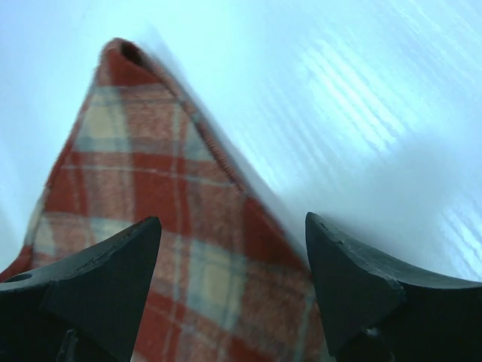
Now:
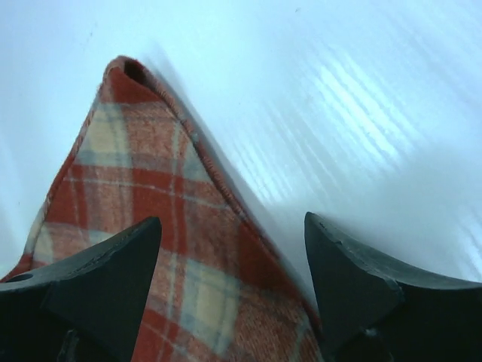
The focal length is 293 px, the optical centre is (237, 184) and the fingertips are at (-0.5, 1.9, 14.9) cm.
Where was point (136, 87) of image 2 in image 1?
[133, 69]
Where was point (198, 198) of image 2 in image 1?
[201, 178]
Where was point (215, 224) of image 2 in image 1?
[219, 202]
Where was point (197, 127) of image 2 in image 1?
[197, 108]
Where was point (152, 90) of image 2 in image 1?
[150, 72]
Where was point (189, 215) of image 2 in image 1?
[192, 196]
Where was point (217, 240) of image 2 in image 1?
[222, 218]
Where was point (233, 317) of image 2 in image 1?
[241, 293]
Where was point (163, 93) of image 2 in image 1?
[161, 75]
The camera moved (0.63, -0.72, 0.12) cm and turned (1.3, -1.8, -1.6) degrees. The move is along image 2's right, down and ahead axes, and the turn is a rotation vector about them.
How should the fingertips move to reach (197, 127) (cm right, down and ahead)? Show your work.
Match in image 1: (197, 108)
Lens distortion: small, but the shift is too small to rely on once the turn is undone
Depth by eye ≈ 17.1 cm
Right of the camera = (x - centre x) · depth / focal length = (197 - 237) · 17.1 / 293 = -2.3 cm
Down from the camera = (y - centre y) · depth / focal length = (127 - 184) · 17.1 / 293 = -3.3 cm
Offset = (right, down, depth) - fingertips = (-2.3, -3.3, 17.1) - (-0.5, 1.9, 14.9) = (-1.8, -5.2, 2.2) cm
Would the fingertips close on that exact spot? no
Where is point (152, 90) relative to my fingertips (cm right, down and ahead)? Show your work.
Match in image 1: (150, 72)
Lens distortion: small, but the shift is too small to rely on once the turn is undone
Depth by eye ≈ 18.0 cm
Right of the camera = (x - centre x) · depth / focal length = (152 - 237) · 18.0 / 293 = -5.2 cm
Down from the camera = (y - centre y) · depth / focal length = (90 - 184) · 18.0 / 293 = -5.8 cm
Offset = (right, down, depth) - fingertips = (-5.2, -5.8, 18.0) - (-0.5, 1.9, 14.9) = (-4.7, -7.7, 3.1) cm
Would the fingertips close on that exact spot? no
